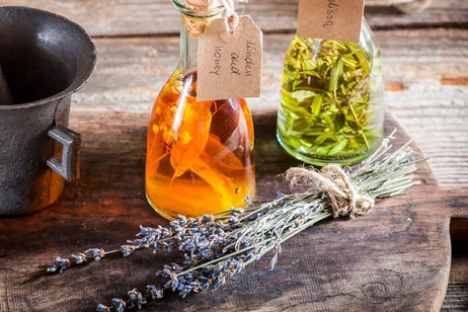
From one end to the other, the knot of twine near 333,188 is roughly 2.7 in.
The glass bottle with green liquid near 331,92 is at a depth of 36.8 in.
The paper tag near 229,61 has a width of 1.8 in.
